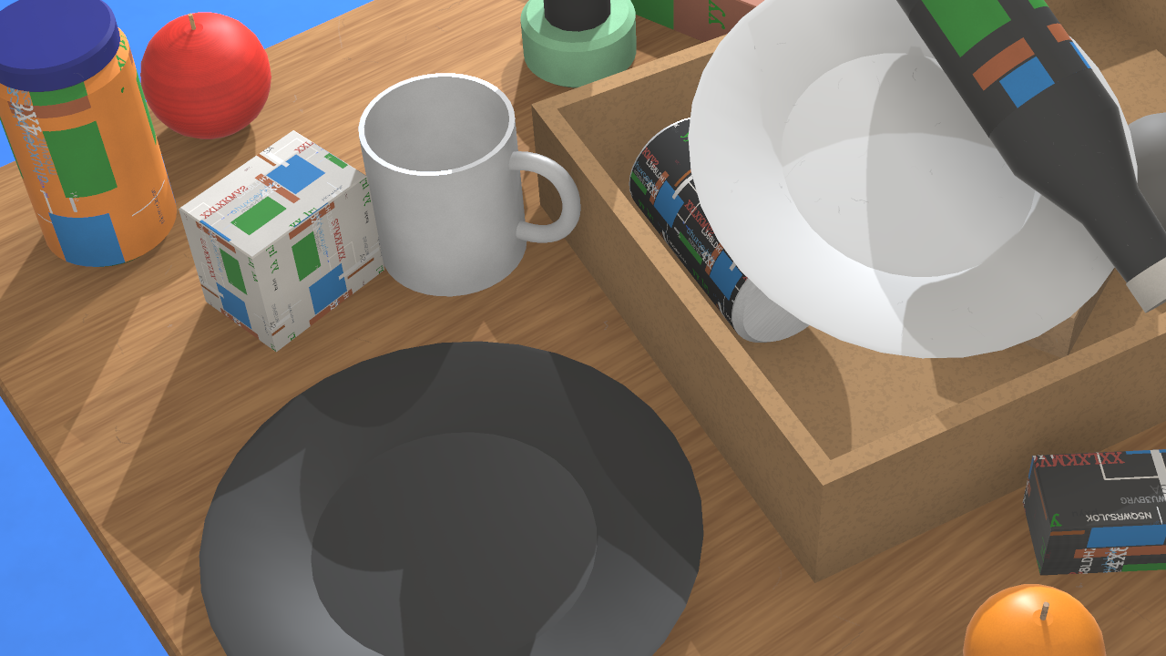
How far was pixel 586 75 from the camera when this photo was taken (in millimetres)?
1085

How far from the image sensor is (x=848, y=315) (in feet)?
2.858

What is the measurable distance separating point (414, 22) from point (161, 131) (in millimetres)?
179

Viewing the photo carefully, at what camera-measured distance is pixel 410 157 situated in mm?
1002

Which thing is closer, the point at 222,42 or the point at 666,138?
the point at 666,138

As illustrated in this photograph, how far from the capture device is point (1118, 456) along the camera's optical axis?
835 mm

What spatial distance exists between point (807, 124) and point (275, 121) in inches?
13.66

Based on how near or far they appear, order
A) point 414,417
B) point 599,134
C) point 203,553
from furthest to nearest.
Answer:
point 599,134 → point 414,417 → point 203,553

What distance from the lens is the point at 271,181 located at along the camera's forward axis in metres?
0.943

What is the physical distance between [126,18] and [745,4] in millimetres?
1555

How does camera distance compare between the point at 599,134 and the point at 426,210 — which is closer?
the point at 426,210

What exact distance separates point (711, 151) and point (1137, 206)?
211 mm

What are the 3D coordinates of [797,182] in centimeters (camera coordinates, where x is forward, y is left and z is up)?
(91.1, -11.0, 7.4)

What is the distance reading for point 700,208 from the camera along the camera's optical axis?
92.9 centimetres

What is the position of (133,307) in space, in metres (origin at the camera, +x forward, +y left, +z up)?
(0.986, 0.249, 0.011)

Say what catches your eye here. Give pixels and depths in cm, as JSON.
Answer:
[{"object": "plate", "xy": [455, 514], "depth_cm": 87.3}, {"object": "jar", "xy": [82, 132], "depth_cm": 93.2}]

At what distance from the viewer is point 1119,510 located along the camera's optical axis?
32.03 inches

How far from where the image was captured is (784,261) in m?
0.883
